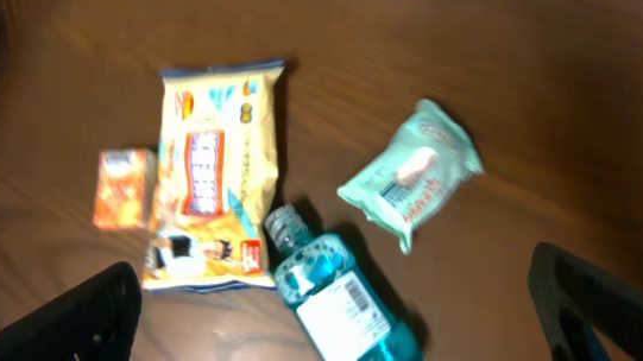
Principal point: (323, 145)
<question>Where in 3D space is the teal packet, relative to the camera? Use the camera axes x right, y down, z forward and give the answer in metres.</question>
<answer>(0.067, 0.038, 0.330)</answer>
